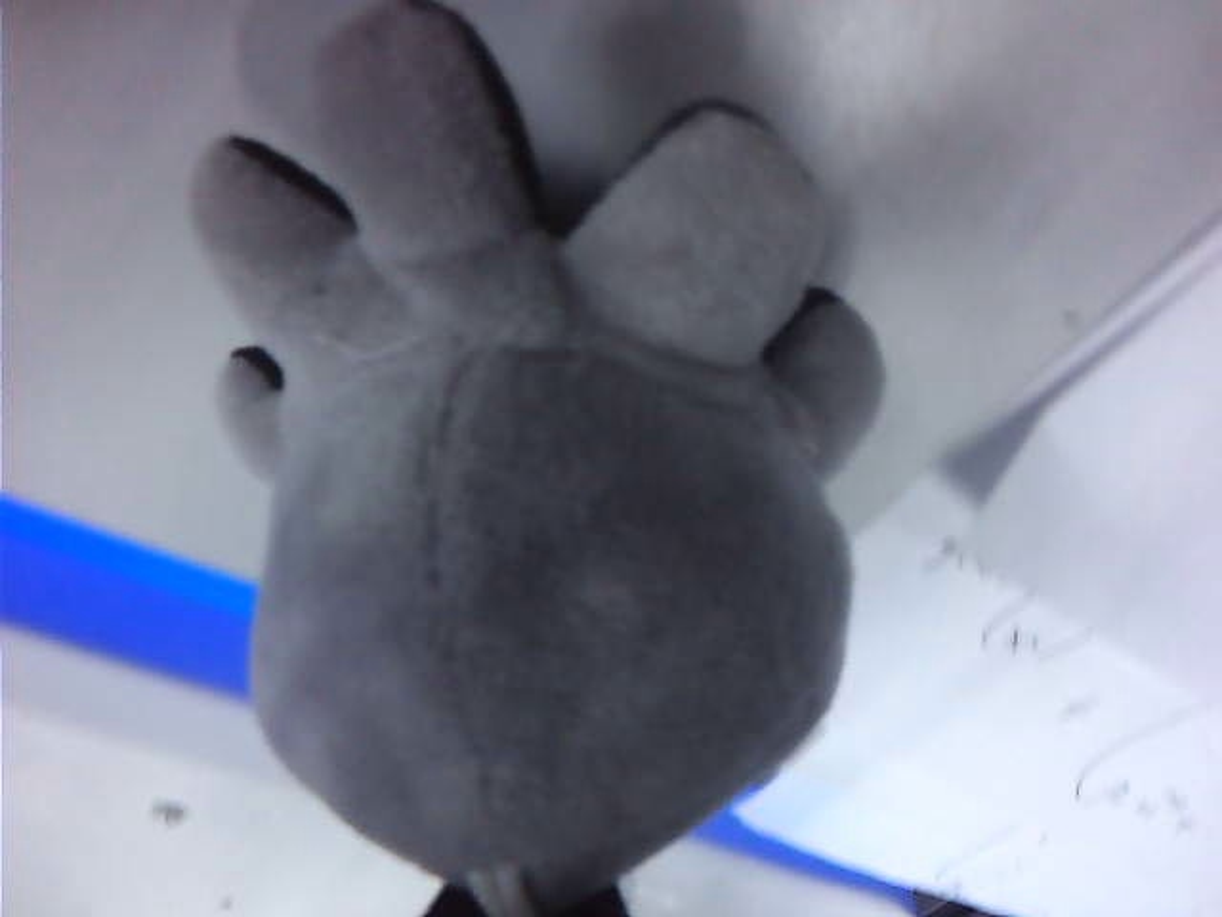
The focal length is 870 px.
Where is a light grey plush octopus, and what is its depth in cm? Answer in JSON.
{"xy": [545, 553], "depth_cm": 7.2}
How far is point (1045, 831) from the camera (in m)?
0.189
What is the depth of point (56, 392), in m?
0.138
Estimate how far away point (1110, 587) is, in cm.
14.3
